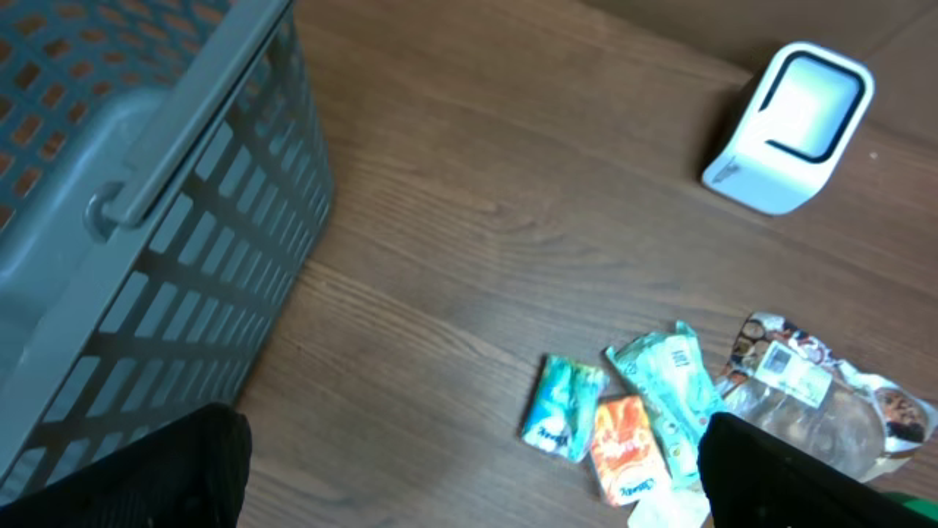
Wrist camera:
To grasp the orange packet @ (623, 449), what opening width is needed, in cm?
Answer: Approx. 5.3 centimetres
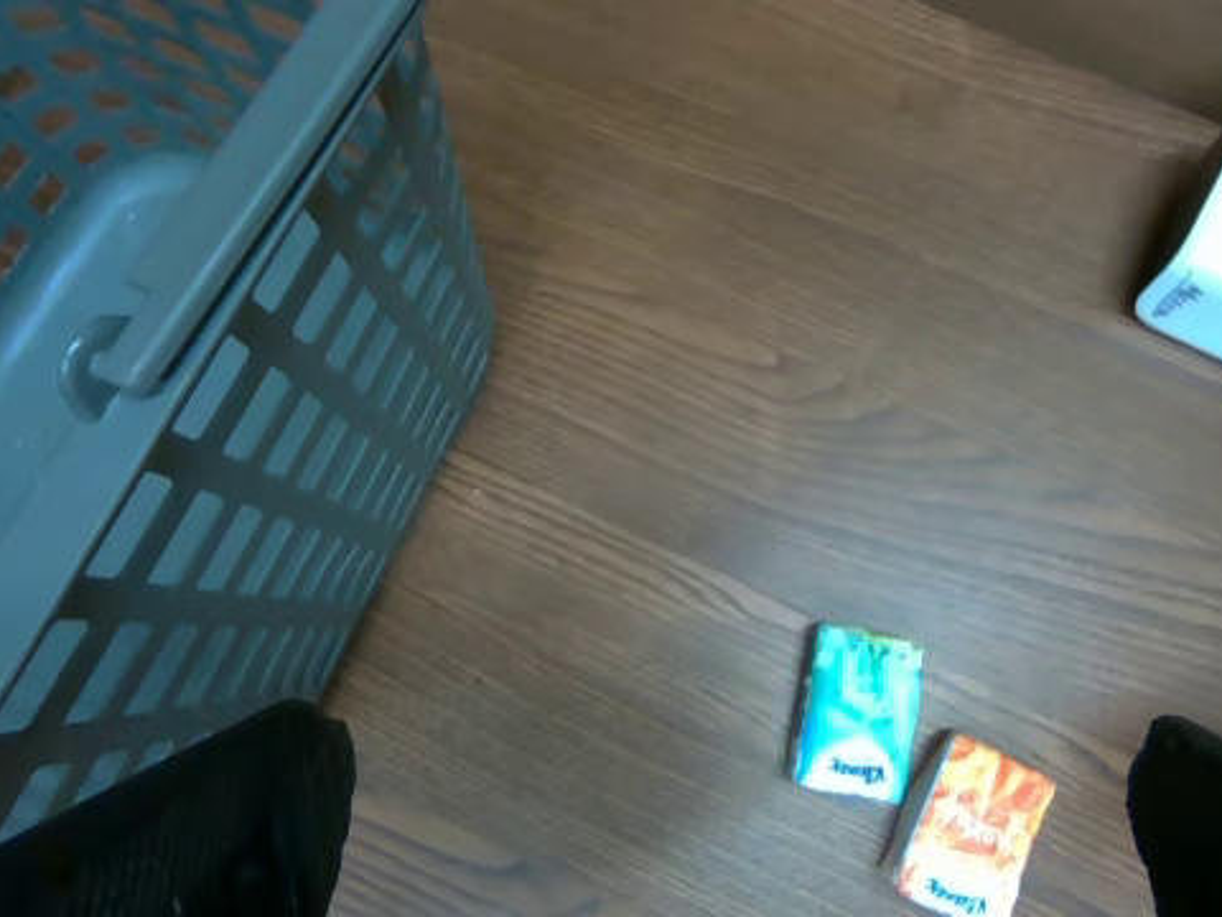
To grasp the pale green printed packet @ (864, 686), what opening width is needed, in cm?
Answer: Approx. 5.3 centimetres
